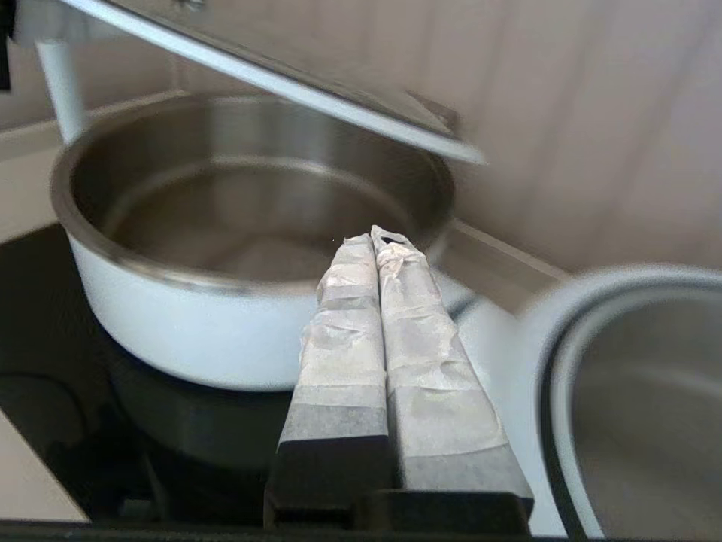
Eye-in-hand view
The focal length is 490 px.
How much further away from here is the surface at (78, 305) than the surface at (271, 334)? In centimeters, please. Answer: approx. 8.9 centimeters
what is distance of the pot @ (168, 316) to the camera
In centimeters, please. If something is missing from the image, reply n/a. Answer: approx. 31.0 centimeters
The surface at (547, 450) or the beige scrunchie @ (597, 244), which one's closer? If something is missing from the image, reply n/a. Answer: n/a
